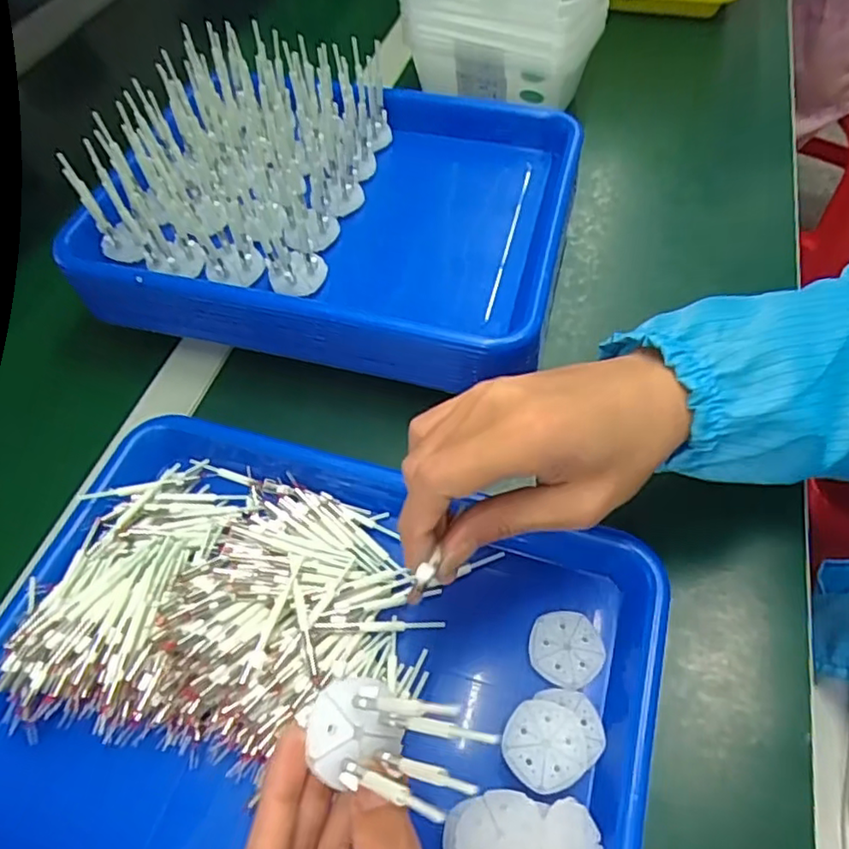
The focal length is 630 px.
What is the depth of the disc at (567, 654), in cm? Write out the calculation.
Edges: (566, 610), (566, 689)
Physical size ≈ 4.2 cm
Apparent size = 689 - 610 = 79 px
Distance from the camera = focal length × physical size / apparent size = 630 × 4.2 / 79 = 33.5 cm
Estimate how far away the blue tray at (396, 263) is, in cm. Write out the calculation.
Edges: (62, 226), (546, 326)
Physical size ≈ 36.8 cm
Apparent size = √((546 - 62)² + (326 - 226)²) = 494 px
Distance from the camera = focal length × physical size / apparent size = 630 × 36.8 / 494 = 46.9 cm
